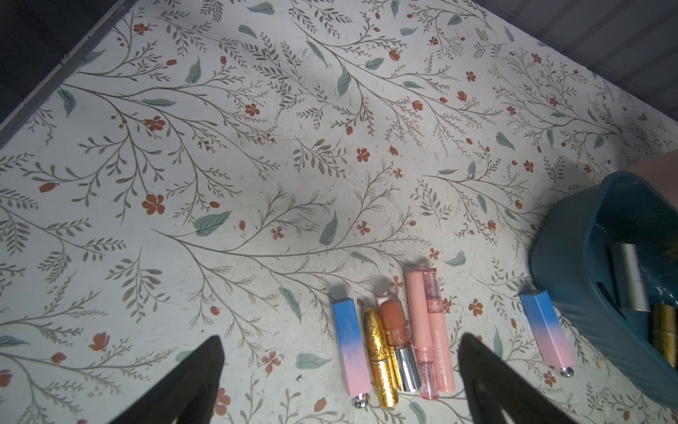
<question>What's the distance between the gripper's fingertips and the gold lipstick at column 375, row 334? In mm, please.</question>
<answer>129</answer>
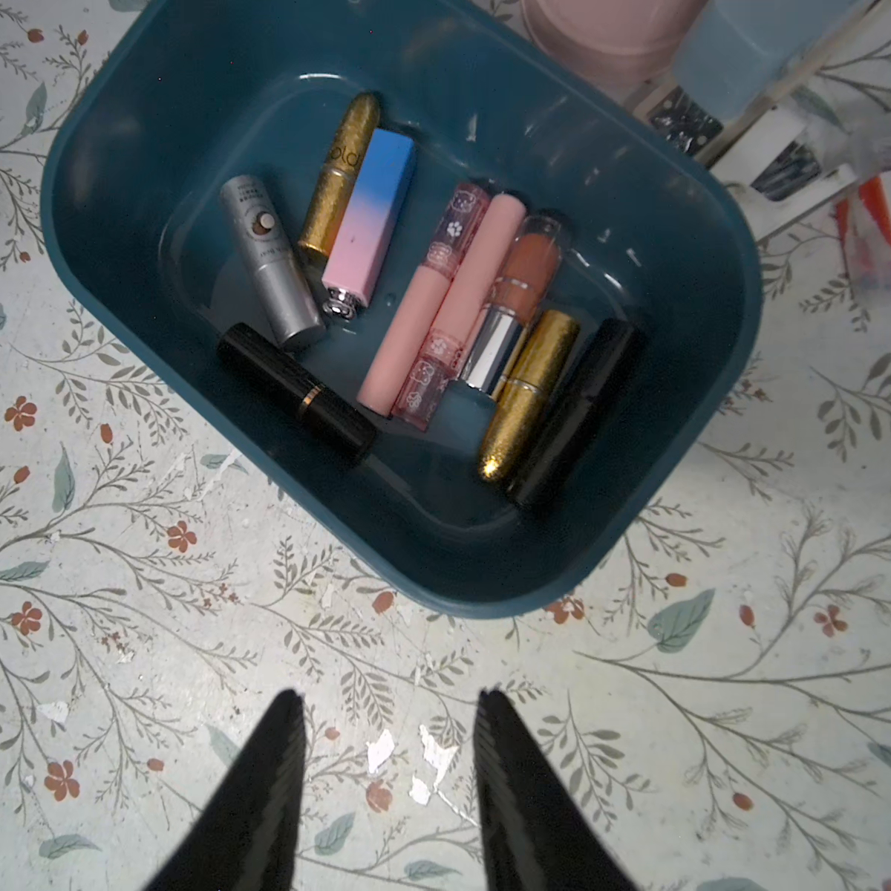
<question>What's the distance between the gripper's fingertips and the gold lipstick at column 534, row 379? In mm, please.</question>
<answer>149</answer>
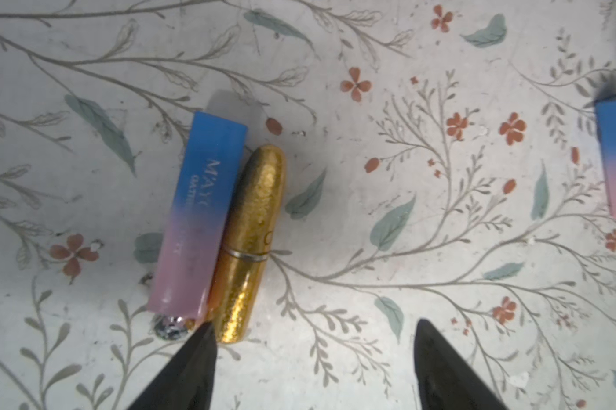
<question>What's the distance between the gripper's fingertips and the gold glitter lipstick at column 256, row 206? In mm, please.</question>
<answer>46</answer>
